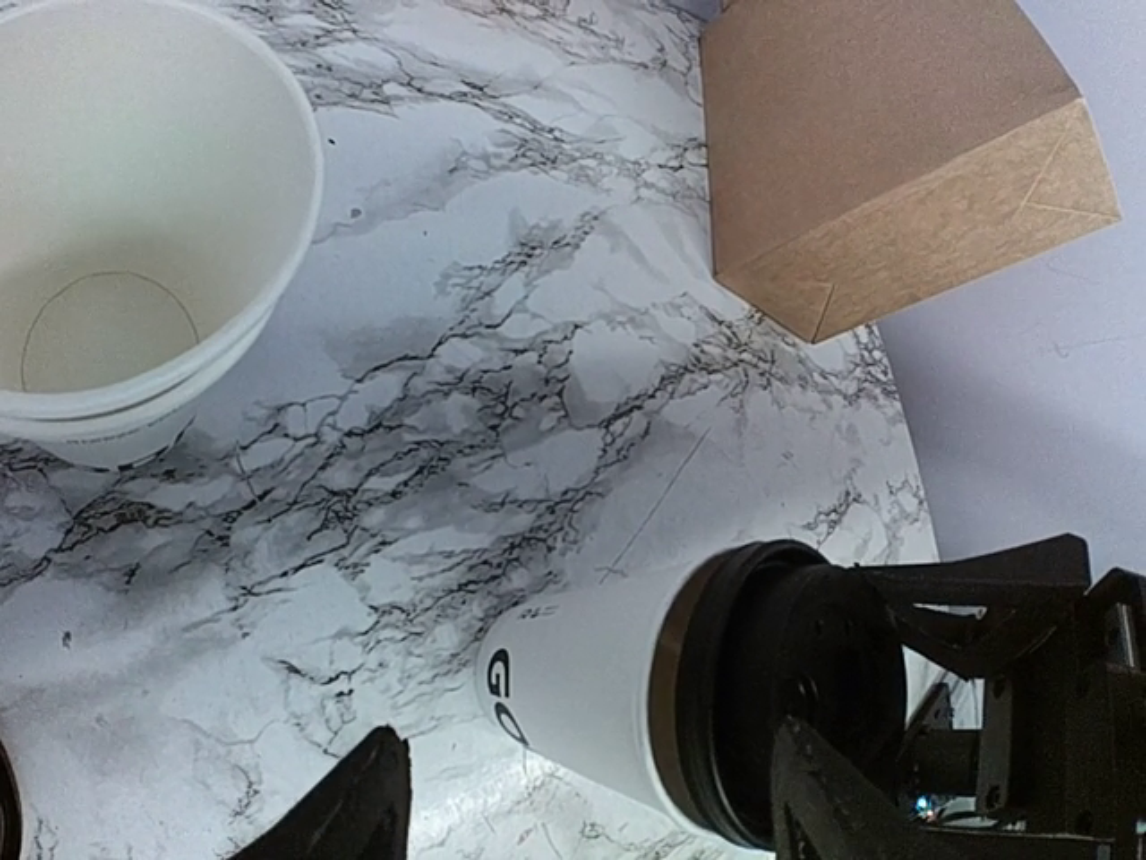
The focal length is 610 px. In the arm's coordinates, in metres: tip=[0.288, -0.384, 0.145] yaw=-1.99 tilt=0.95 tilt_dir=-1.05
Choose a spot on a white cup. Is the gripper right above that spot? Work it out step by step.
White cup: pixel (120, 318)
Going straight down, the gripper lands at: (351, 678)
Gap right in the image: about -0.096 m
Gap up in the image: about 0.107 m
Image right, in the arm's axes = (cos(yaw), sin(yaw)) = (cos(-1.99), sin(-1.99)) = (-0.407, -0.913)
Image up, in the arm's axes = (-sin(yaw), cos(yaw)) = (0.913, -0.407)
Move = gap right * image right + gap up * image up = -0.096 * (-0.407, -0.913) + 0.107 * (0.913, -0.407) = (0.137, 0.044) m
New position = tip + move = (0.288, -0.384) + (0.137, 0.044) = (0.425, -0.340) m
Distance to move = sqrt(0.137^2 + 0.044^2) = 0.144 m
Lined up (within 0.02 m)? 0.144 >= 0.02, so no
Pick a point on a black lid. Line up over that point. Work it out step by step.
Black lid: pixel (790, 635)
Going straight down, the gripper lands at: (351, 678)
Gap right in the image: about 0.056 m
Gap up in the image: about 0.019 m
Image right, in the arm's axes = (cos(yaw), sin(yaw)) = (cos(-1.99), sin(-1.99)) = (-0.407, -0.913)
Image up, in the arm's axes = (-sin(yaw), cos(yaw)) = (0.913, -0.407)
Move = gap right * image right + gap up * image up = 0.056 * (-0.407, -0.913) + 0.019 * (0.913, -0.407) = (-0.005, -0.059) m
New position = tip + move = (0.288, -0.384) + (-0.005, -0.059) = (0.283, -0.443) m
Distance to move = sqrt((-0.005)^2 + (-0.059)^2) = 0.059 m
Already lined up (within 0.02 m)? 0.059 >= 0.02, so no
